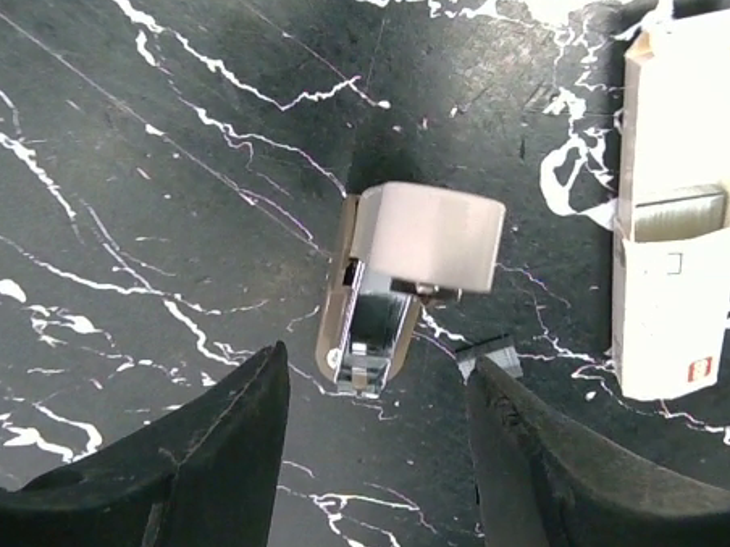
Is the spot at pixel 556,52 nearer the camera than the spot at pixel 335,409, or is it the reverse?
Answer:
spot at pixel 556,52
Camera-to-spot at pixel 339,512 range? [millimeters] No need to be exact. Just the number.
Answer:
243
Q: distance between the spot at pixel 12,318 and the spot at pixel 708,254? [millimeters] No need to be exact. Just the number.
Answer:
200
